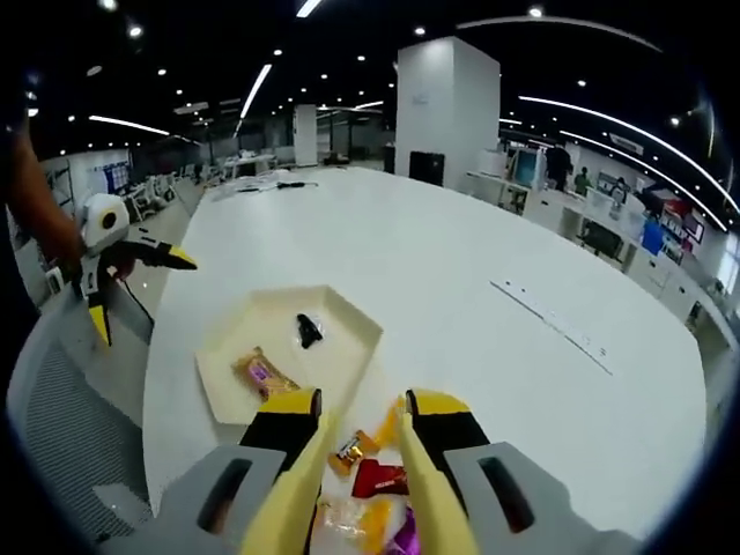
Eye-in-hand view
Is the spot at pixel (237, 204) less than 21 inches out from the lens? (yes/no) No.
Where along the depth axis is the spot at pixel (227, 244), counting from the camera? 53.7 centimeters.
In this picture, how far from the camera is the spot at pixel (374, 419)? 20.7 centimeters.
